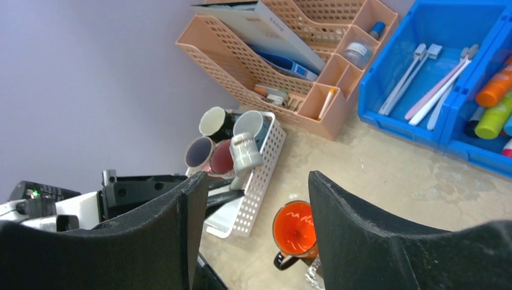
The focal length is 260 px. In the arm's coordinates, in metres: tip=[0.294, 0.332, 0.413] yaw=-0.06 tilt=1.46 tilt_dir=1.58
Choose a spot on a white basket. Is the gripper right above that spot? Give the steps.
White basket: pixel (235, 220)
Where the gripper would land: (384, 263)
Offset right in the image ~ -0.256 m
Offset up in the image ~ 0.092 m
Image right, in the arm's axes = (cos(yaw), sin(yaw)) = (cos(-0.06), sin(-0.06)) = (0.998, -0.060)
Image up, in the arm's axes = (-sin(yaw), cos(yaw)) = (0.060, 0.998)
Move = offset right * image right + offset up * image up = -0.256 * (0.998, -0.060) + 0.092 * (0.060, 0.998) = (-0.250, 0.107) m
Target = tip + move = (0.294, 0.332) + (-0.250, 0.107) = (0.044, 0.439) m
Distance to move = sqrt((-0.250)**2 + 0.107**2) = 0.272 m
Lined up (within 0.02 m)? 0.272 >= 0.02, so no
